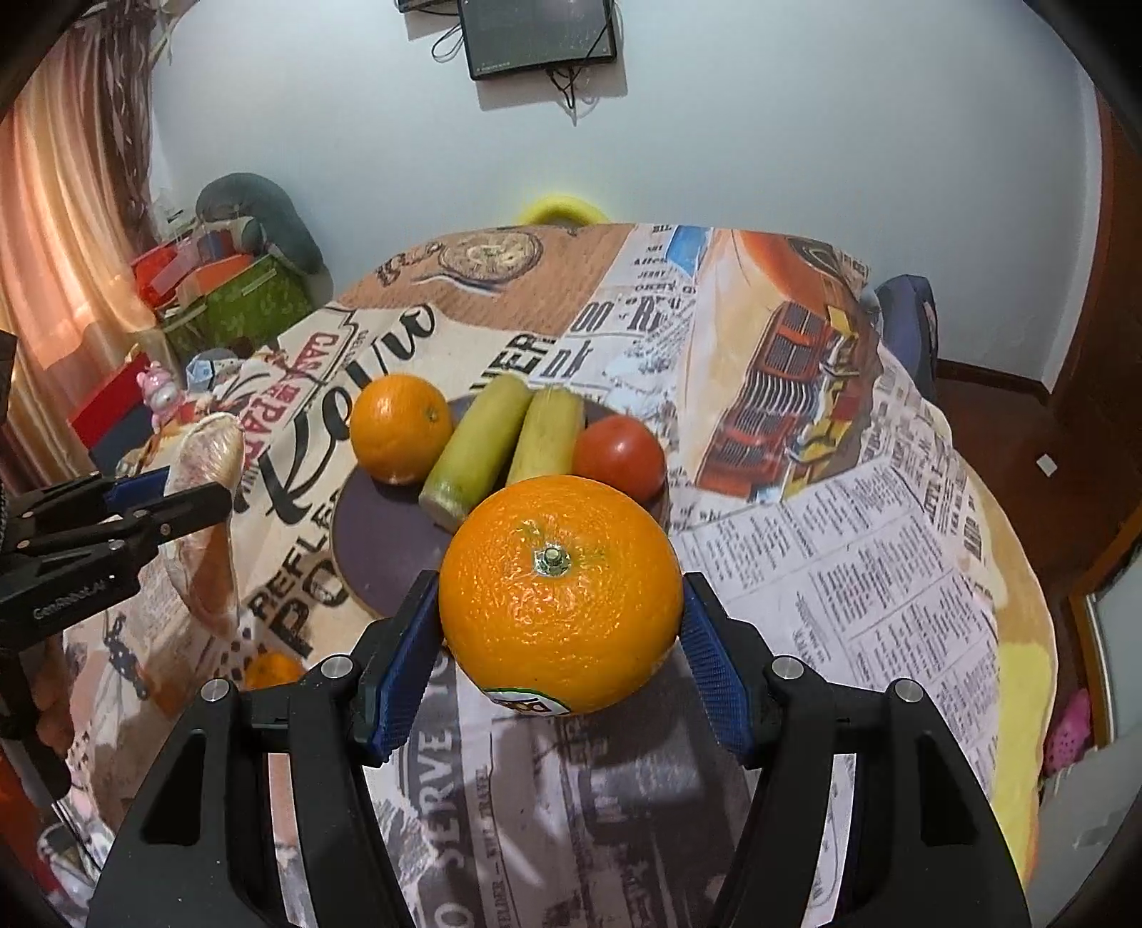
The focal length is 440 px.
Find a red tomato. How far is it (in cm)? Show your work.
Location: (616, 452)
Edges: (580, 435), (665, 473)
Size in pixels = sqrt((665 - 580)^2 + (473 - 435)^2) = 93 px
Real size ≈ 4.8 cm
Distance = focal length * real size / size in pixels = 440 * 4.8 / 93 = 22.7 cm
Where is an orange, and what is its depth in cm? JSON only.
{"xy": [561, 578], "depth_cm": 9.2}
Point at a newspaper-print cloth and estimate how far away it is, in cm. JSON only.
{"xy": [826, 504], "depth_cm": 22.1}
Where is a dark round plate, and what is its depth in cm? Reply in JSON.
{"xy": [386, 540], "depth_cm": 23.9}
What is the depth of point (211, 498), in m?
0.143
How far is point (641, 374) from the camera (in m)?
0.331
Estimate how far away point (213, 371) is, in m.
0.561
